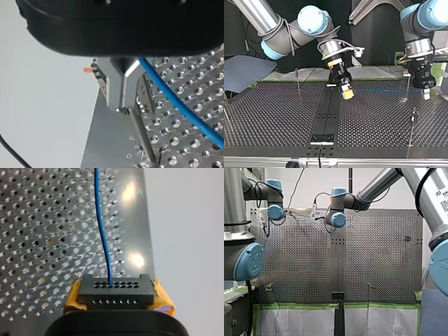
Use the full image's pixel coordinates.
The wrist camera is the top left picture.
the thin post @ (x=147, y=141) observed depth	30.1 centimeters
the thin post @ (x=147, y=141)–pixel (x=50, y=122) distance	88.1 centimeters
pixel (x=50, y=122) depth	114.6 centimeters
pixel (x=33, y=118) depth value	117.4 centimeters
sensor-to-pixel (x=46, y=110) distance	117.8 centimeters
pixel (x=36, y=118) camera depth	117.0 centimeters
